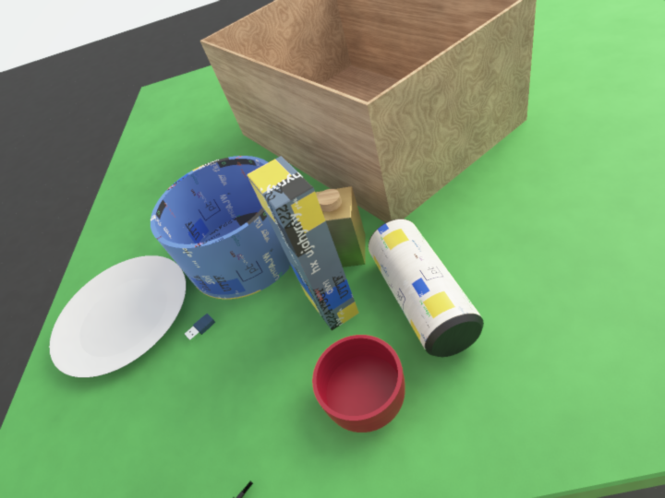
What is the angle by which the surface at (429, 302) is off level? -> approx. 20 degrees
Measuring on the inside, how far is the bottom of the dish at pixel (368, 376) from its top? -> approx. 0.028 m
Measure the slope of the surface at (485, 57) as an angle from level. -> approx. 90 degrees
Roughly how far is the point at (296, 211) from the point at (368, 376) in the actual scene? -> approx. 0.162 m
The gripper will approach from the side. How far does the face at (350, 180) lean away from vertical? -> approx. 0 degrees
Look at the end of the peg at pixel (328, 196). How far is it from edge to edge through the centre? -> approx. 0.023 m
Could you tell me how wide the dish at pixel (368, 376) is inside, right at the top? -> approx. 0.067 m
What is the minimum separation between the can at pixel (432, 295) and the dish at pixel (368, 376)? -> approx. 0.023 m
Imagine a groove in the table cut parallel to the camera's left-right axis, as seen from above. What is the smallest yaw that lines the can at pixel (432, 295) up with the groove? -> approx. 71 degrees
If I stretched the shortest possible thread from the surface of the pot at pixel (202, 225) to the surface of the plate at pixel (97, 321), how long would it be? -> approx. 0.004 m
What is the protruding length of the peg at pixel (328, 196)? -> approx. 0.009 m
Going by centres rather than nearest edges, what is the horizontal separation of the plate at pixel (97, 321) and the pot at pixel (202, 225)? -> approx. 0.156 m
